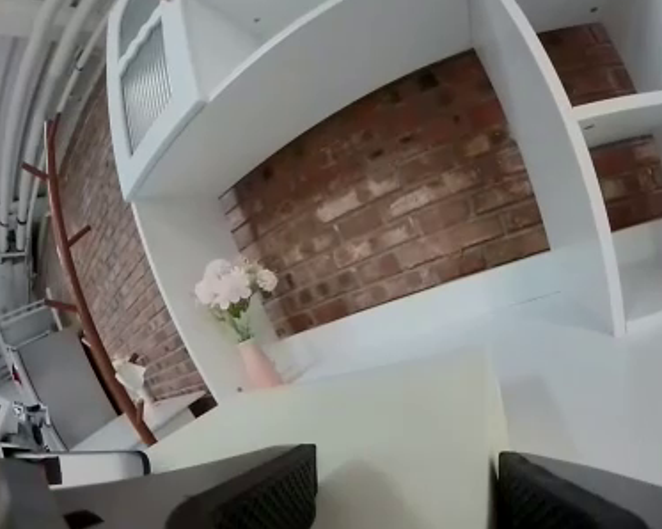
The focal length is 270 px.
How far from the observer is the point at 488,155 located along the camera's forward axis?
493mm

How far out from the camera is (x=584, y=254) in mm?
242

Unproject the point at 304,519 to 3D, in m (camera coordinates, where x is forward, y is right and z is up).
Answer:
(0.067, -0.015, -0.083)

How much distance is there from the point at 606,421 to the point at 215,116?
647 millimetres

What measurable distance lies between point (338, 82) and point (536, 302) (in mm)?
538

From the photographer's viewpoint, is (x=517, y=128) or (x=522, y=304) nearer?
(x=517, y=128)

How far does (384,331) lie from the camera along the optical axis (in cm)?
56.9

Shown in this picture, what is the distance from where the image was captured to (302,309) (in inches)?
30.41

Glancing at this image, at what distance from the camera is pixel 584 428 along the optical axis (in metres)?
0.12

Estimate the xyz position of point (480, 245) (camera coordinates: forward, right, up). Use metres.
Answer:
(0.523, 0.314, 0.051)

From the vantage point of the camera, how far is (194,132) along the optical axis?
1.535ft

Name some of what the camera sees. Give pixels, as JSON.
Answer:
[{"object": "panel", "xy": [394, 446]}]

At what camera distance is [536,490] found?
0.127 ft

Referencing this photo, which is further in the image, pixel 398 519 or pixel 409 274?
pixel 409 274

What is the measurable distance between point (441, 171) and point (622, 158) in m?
0.40

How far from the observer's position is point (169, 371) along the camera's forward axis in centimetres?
124.4

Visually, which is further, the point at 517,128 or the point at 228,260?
the point at 228,260

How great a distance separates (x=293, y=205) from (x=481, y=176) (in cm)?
46.2
